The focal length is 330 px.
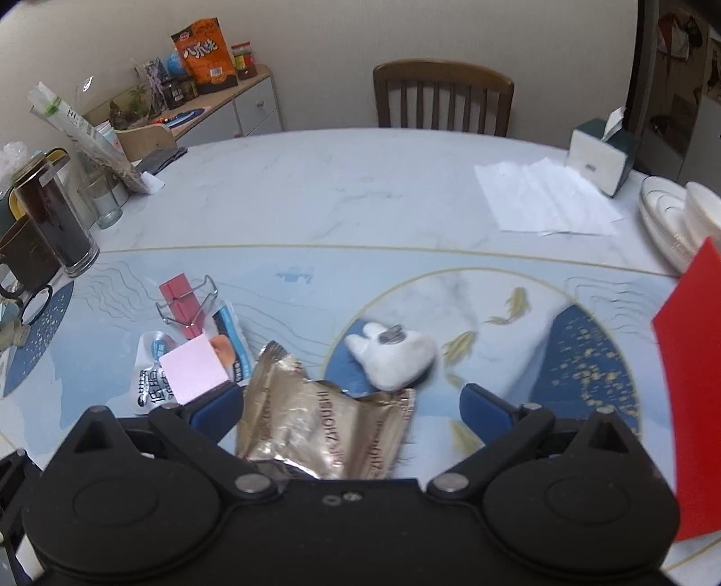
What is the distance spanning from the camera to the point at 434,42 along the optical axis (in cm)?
79.9

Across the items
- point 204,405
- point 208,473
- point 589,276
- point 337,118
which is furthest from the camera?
point 337,118

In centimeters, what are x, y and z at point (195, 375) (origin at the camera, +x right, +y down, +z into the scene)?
(-11.0, 4.7, 21.4)

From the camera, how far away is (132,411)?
8.74 inches

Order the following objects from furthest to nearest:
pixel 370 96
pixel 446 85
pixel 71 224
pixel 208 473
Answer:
pixel 370 96 > pixel 446 85 > pixel 71 224 > pixel 208 473

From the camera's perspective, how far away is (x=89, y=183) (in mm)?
378

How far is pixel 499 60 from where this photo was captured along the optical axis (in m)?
0.792

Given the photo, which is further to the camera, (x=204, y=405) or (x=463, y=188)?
(x=463, y=188)

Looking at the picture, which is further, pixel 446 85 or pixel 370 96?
pixel 370 96

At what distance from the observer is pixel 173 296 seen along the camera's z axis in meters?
0.234

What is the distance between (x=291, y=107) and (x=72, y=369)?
3.721 ft

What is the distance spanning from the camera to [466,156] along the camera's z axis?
42.2 cm

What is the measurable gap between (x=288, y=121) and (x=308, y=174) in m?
0.881

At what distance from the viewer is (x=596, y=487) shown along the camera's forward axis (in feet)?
0.146

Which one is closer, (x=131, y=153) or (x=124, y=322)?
(x=124, y=322)

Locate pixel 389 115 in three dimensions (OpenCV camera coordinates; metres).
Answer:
(0.123, -0.659, 1.010)

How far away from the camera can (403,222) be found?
1.096ft

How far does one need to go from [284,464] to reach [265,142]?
526 mm

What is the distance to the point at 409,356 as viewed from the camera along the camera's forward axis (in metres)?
0.206

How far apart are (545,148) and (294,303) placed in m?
0.468

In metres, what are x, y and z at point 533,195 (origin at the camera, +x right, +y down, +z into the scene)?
(0.218, -0.135, 0.347)

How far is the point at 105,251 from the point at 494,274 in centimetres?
49.1

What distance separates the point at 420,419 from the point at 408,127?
1.110 m
